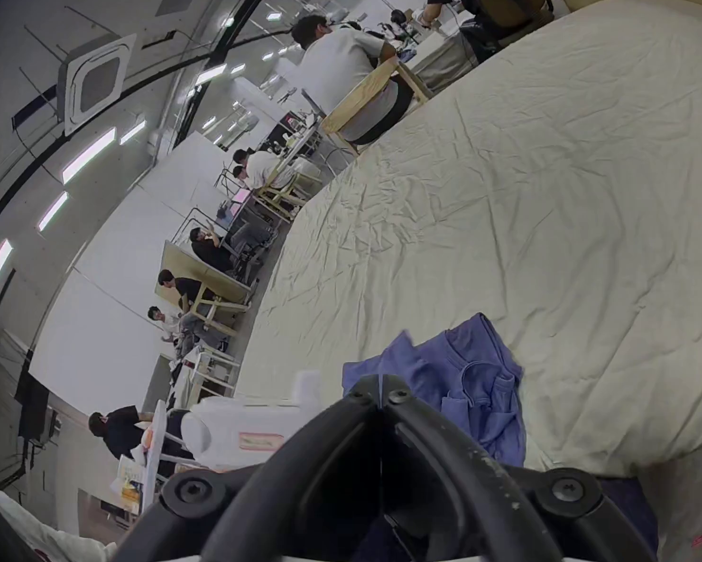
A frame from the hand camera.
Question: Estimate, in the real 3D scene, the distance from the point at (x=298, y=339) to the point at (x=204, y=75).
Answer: They're about 702.8 cm apart.

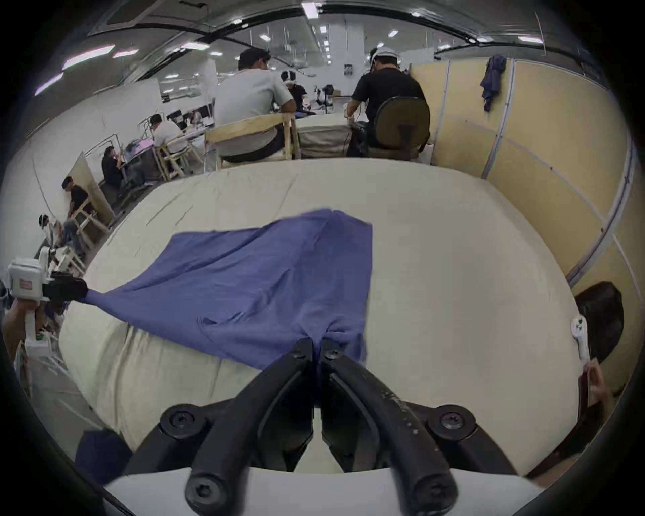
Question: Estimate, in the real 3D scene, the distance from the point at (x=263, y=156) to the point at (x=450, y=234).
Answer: They're about 109.2 cm apart.

